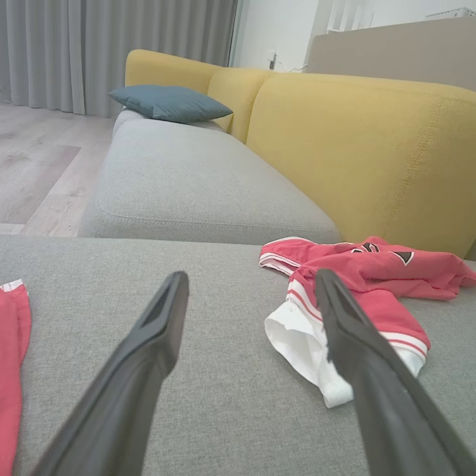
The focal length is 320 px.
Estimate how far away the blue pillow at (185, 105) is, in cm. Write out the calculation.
Actual size ≈ 64.1 cm
Opposite edges: (110, 96), (231, 111)
Size in the image = √((231 - 110)² + (111 - 96)²) = 122 px
Distance = focal length · actual size / size in the image = 320 · 64.1 / 122 = 168.1 cm
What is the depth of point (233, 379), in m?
0.249
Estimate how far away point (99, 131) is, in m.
2.625
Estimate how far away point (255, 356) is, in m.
0.274
